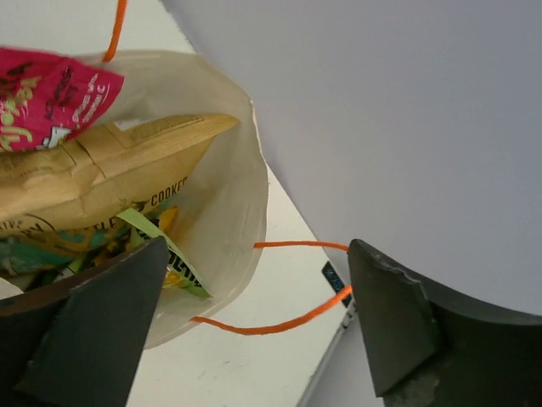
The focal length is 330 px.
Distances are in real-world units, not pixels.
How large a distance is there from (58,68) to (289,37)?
1.180ft

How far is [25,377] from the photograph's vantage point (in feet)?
0.213

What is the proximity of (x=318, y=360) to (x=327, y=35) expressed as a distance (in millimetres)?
549

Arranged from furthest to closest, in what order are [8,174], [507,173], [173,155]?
1. [507,173]
2. [173,155]
3. [8,174]

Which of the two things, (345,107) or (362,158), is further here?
(362,158)

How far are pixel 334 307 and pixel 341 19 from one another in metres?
0.516

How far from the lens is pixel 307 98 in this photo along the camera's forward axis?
0.507 meters

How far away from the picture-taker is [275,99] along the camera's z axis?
1.776 feet

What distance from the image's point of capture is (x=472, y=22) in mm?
341

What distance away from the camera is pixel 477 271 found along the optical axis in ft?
1.684

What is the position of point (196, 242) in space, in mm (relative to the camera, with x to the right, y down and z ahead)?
(-69, 37, 311)

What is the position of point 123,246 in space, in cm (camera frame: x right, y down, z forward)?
(-12.2, 3.6, 27.3)

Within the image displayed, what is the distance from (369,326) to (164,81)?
0.248 meters

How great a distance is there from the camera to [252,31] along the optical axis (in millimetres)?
492

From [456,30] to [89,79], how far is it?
14.20 inches

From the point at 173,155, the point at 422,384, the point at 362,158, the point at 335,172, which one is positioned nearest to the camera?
the point at 422,384

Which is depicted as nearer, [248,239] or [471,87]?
[248,239]

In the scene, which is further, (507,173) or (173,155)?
(507,173)

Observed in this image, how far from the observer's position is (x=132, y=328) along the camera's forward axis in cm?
11.1

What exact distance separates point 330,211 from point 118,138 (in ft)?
1.468

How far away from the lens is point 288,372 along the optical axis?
0.571 metres

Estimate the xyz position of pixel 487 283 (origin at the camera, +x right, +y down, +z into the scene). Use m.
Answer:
(0.339, 0.125, 0.515)

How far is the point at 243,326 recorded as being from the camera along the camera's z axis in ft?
1.744
